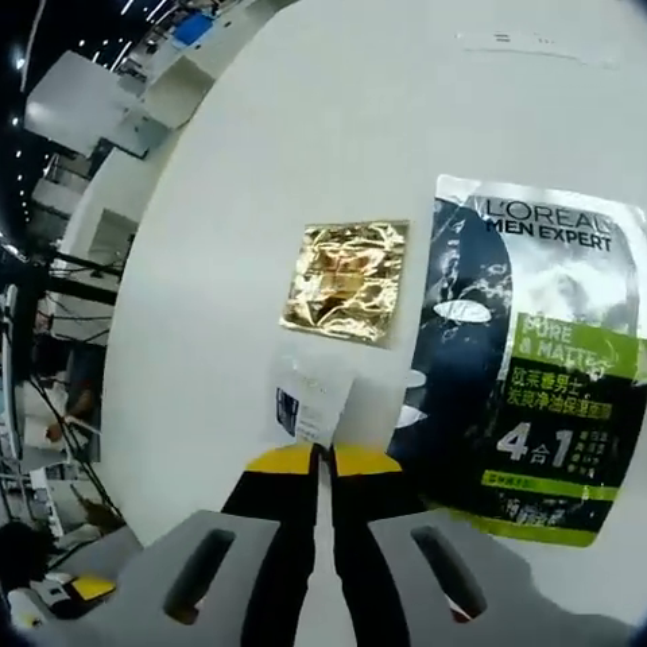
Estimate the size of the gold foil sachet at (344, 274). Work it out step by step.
True size ≈ 6.5 cm
Edge pixels: (333, 337), (355, 223)
Size in the image = √((355 − 333)² + (337 − 223)²) = 116 px
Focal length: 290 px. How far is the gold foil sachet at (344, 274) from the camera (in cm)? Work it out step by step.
Distance from the camera = focal length × true size / size in the image = 290 × 6.5 / 116 = 16.2 cm
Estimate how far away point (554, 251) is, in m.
0.093
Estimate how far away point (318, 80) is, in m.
0.210
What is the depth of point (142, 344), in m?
0.268
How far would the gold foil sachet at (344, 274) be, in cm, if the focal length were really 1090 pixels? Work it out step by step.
Distance from the camera = focal length × true size / size in the image = 1090 × 6.5 / 116 = 61.1 cm
